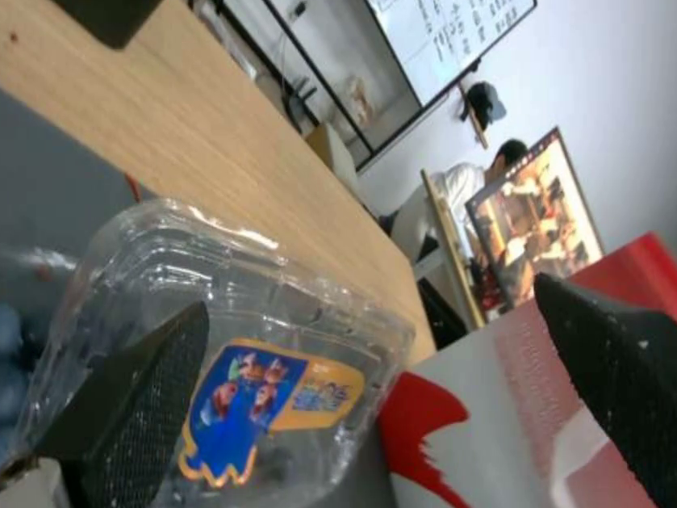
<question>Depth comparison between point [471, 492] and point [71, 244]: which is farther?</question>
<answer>point [471, 492]</answer>
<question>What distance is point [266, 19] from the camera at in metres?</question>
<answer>2.63 metres</answer>
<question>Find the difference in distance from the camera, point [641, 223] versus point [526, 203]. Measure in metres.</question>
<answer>2.47 metres</answer>
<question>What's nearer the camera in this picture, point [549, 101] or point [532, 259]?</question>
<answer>point [532, 259]</answer>
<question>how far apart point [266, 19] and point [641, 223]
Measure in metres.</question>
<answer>3.81 metres</answer>
